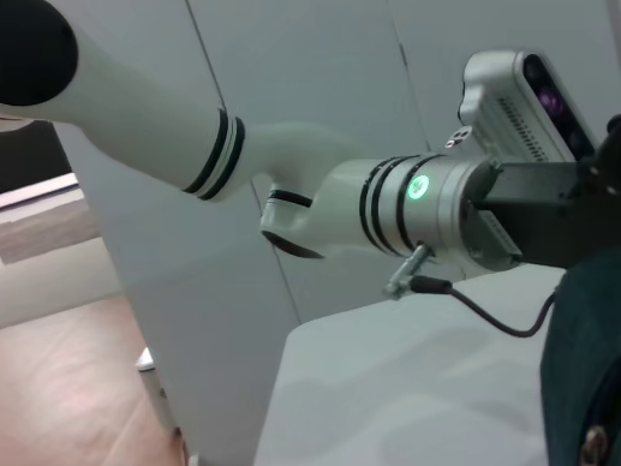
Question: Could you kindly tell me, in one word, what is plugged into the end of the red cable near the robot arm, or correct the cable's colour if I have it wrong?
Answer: Black

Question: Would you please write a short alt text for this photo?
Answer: A white robot arm with a glowing green light extends in front of grey panels.

Question: depth of the spot at (363,177)
[cm]
Answer: 43.9cm

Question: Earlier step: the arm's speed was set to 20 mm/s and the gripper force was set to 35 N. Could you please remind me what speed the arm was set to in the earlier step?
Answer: The arm's speed was set to 20 mm/s.

Question: How much distance separates the camera from the spot at (352,16)? [cm]
Answer: 123.2cm

Question: Which would the camera see as farther away: the spot at (52,344) or the spot at (109,454)?
Answer: the spot at (52,344)

Question: Does the point at pixel (43,410) sit beyond the 400cm mark from the camera? Answer yes or no.
Answer: no

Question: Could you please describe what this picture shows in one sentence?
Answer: A white robotic arm with black bands and a camera-like device mounted near its end reaches over a white surface, with grey panels behind it.

